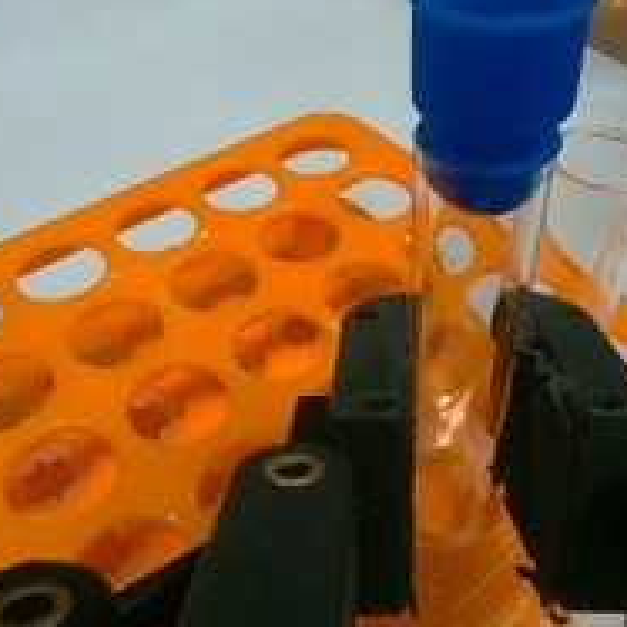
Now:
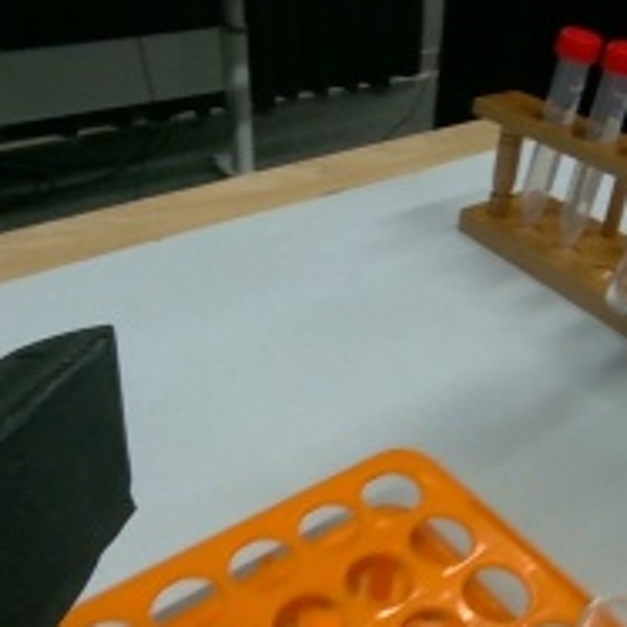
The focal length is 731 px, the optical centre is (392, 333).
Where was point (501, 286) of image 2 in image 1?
out of view
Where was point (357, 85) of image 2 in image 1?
out of view
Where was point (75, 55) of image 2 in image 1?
out of view
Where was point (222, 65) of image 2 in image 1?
out of view
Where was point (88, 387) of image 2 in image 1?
on the gripper
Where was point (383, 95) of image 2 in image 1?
out of view
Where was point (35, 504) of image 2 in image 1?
on the gripper
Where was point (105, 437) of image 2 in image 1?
on the gripper
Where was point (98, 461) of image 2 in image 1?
on the gripper
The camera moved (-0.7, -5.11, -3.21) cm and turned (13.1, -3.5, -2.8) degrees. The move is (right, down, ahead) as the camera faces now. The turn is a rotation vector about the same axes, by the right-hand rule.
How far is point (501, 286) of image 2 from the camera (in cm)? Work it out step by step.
In image 1: out of view, so can't triangulate
Estimated depth: about 41.6 cm
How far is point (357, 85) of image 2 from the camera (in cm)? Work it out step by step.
In image 1: out of view, so can't triangulate
Estimated depth: about 268.5 cm
